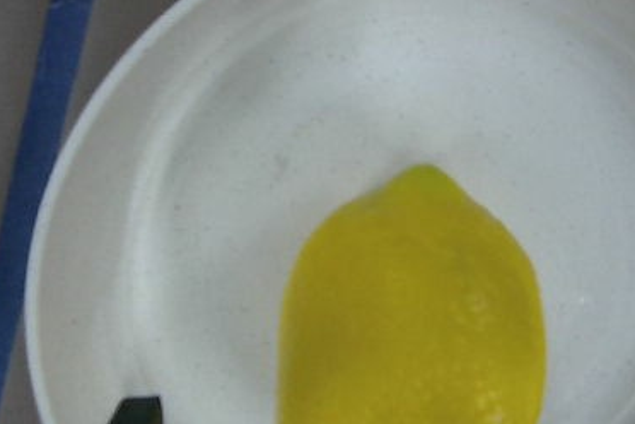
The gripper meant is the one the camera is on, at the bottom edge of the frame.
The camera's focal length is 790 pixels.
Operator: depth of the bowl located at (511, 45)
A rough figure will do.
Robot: 202 millimetres
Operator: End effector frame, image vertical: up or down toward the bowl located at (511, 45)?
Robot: up
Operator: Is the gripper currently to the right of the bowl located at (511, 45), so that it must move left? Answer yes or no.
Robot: no
